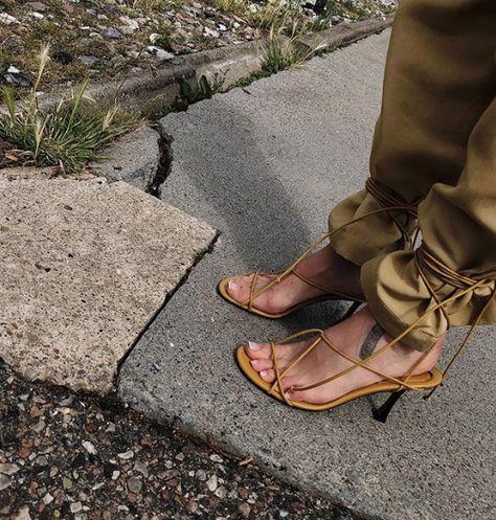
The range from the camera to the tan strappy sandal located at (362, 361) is 112.3 centimeters.
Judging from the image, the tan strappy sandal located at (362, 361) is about 23.0 centimeters long.
